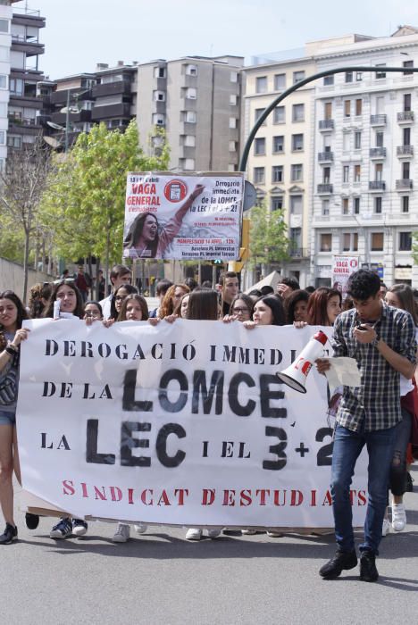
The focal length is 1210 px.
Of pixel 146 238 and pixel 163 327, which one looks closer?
pixel 163 327

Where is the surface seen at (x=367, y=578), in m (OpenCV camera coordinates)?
(0.95, 1.59, 7.22)

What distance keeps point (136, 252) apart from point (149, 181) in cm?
108

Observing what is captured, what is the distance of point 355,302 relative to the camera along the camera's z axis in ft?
22.9

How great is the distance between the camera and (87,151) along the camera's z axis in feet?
198

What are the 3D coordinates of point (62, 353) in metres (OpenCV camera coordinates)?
(-1.06, 0.29, 8.73)

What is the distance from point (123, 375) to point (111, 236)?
5347 cm

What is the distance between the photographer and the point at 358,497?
338 inches

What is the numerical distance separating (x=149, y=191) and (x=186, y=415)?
28.9 ft

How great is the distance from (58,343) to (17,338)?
0.35m

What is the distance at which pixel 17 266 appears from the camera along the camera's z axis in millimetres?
44438

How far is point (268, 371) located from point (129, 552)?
1.68m

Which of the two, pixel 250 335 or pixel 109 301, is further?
pixel 109 301

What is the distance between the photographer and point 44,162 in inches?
2544

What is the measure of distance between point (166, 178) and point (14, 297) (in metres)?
8.46

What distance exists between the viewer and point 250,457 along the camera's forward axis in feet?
28.2

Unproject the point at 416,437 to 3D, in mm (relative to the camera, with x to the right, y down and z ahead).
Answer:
(1553, 932, 9039)

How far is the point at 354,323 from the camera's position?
23.6 ft

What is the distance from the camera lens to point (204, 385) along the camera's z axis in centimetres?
871

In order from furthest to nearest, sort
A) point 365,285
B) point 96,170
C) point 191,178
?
point 96,170 > point 191,178 > point 365,285

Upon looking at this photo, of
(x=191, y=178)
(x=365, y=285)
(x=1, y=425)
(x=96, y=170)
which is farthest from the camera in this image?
(x=96, y=170)

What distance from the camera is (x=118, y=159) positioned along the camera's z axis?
6075 cm
